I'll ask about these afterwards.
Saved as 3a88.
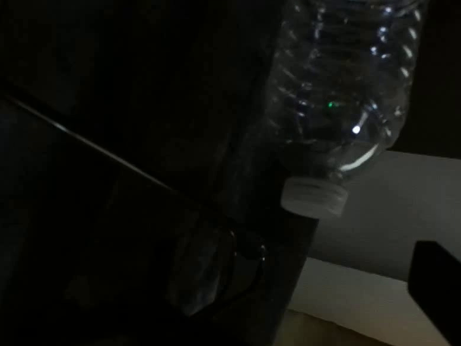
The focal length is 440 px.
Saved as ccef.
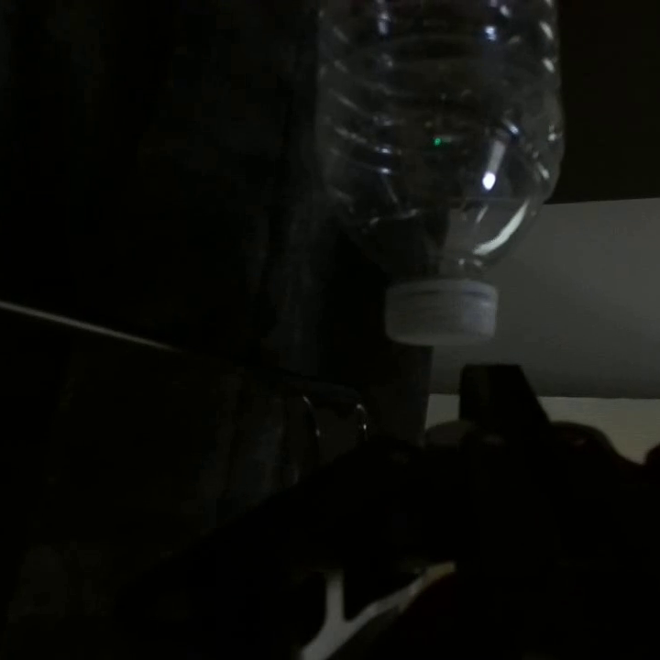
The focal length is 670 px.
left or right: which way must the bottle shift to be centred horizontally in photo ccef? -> left
